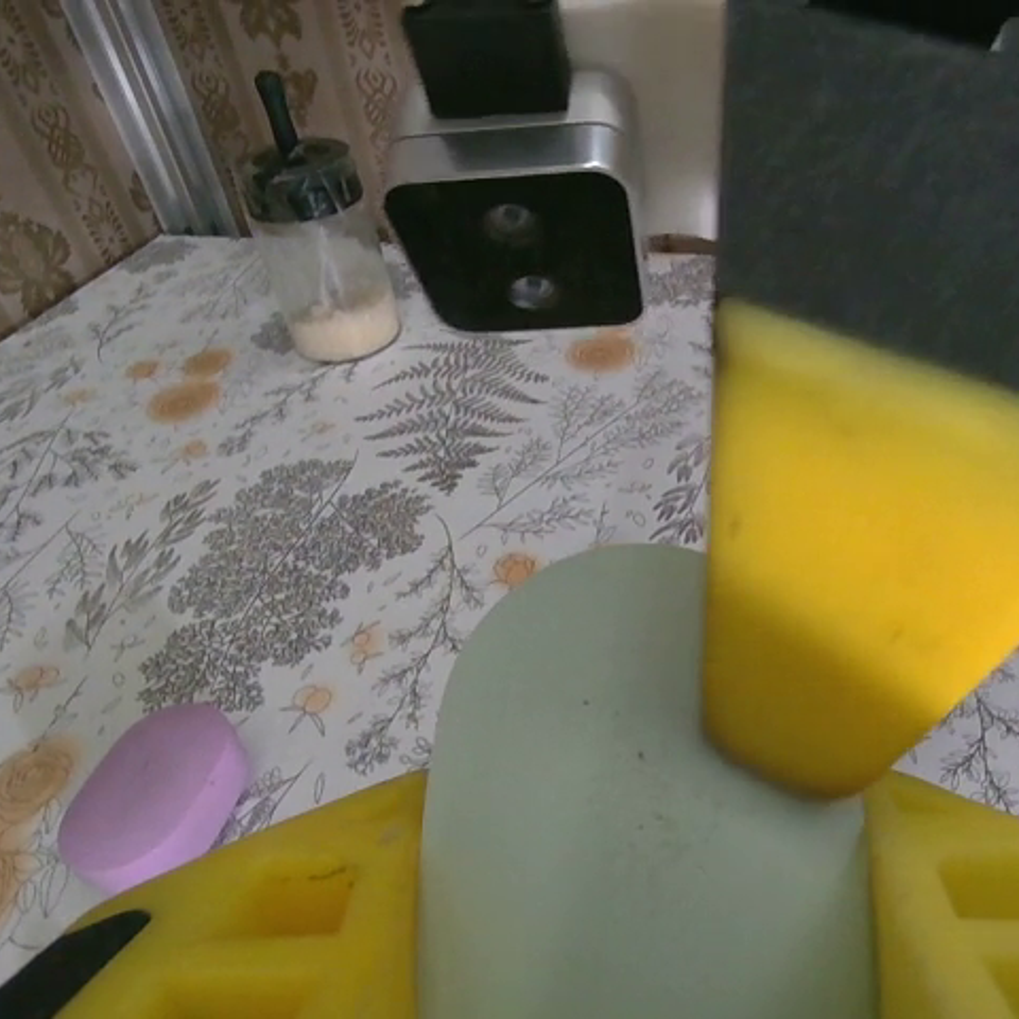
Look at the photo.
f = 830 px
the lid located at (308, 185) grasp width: 3.7 cm
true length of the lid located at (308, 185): 5.7 cm
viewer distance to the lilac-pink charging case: 24.9 cm
